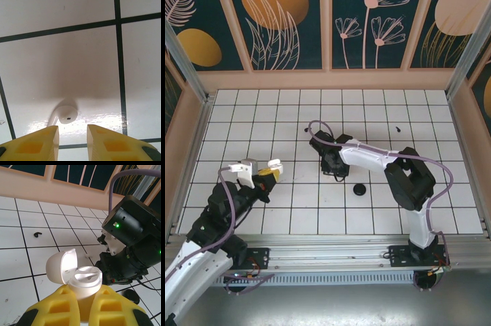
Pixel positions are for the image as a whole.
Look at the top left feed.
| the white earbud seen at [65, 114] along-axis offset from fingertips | 27 mm |
